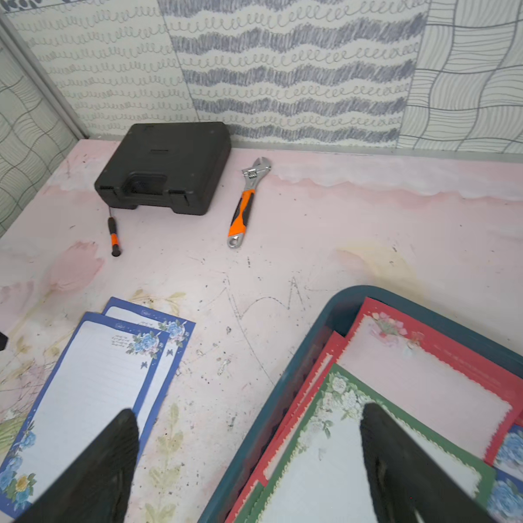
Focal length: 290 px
* **hand move to the green sheet seen at (329, 452):** right 9 cm / down 23 cm / forward 13 cm
